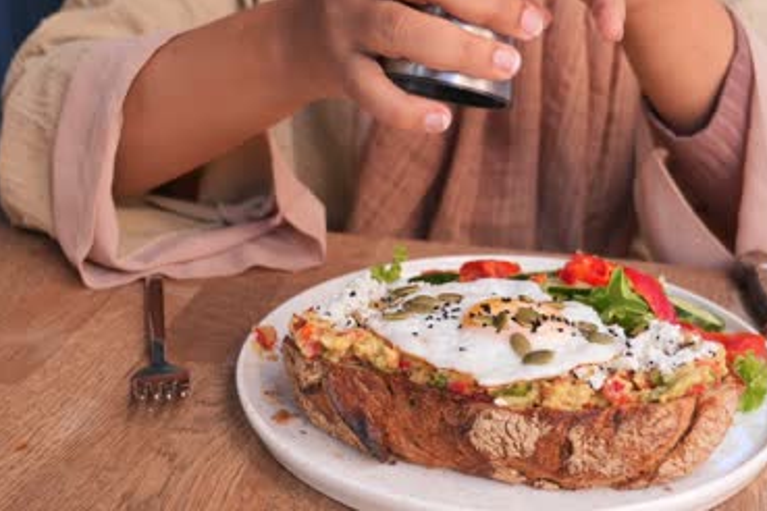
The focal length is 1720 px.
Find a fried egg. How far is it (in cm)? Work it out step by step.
Location: (485, 327)
Opposite edges: (337, 306), (624, 347)
Size in the image = √((624 − 337)² + (347 − 306)²) = 290 px
Physical size ≈ 13.8 cm
Depth = focal length × physical size / size in the image = 1720 × 13.8 / 290 = 81.8 cm
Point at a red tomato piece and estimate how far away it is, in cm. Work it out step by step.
Location: (487, 271)
Opposite edges: (460, 273), (518, 266)
Size in the image = √((518 − 460)² + (273 − 266)²) = 58 px
Physical size ≈ 3.2 cm
Depth = focal length × physical size / size in the image = 1720 × 3.2 / 58 = 94.9 cm
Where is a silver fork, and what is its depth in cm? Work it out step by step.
Location: (159, 366)
Opposite edges: (150, 277), (163, 401)
Size in the image = √((163 − 150)² + (401 − 277)²) = 125 px
Physical size ≈ 6.3 cm
Depth = focal length × physical size / size in the image = 1720 × 6.3 / 125 = 86.7 cm
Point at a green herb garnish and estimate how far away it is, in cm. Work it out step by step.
Location: (753, 381)
Opposite edges: (751, 352), (753, 410)
Size in the image = √((753 − 751)² + (410 − 352)²) = 58 px
Physical size ≈ 2.9 cm
Depth = focal length × physical size / size in the image = 1720 × 2.9 / 58 = 86.0 cm
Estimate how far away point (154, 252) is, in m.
1.008
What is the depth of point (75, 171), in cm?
101.0
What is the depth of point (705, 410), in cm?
80.1
